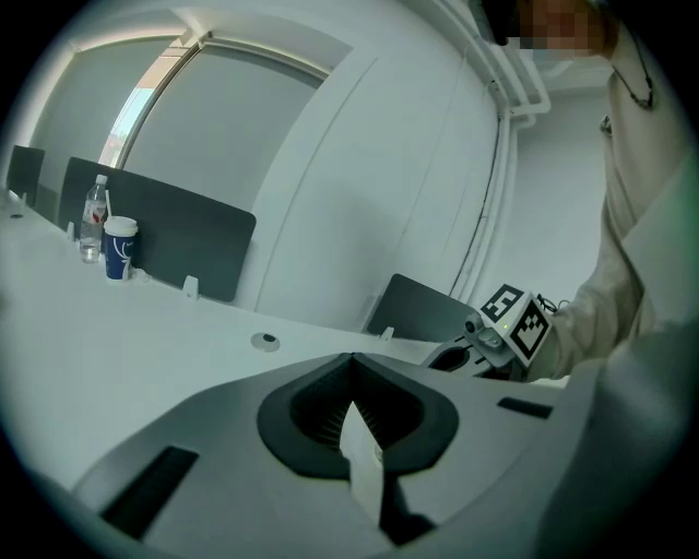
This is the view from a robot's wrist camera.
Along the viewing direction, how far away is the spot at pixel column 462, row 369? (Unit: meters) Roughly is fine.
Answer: 0.16 m
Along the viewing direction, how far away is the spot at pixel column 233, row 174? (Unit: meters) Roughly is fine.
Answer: 0.42 m
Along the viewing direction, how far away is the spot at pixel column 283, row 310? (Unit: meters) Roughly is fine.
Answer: 0.54 m
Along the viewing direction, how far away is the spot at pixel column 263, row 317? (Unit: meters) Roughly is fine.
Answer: 0.42 m
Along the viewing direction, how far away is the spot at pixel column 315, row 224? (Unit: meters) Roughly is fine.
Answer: 0.50 m
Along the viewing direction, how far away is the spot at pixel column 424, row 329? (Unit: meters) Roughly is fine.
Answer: 0.70 m
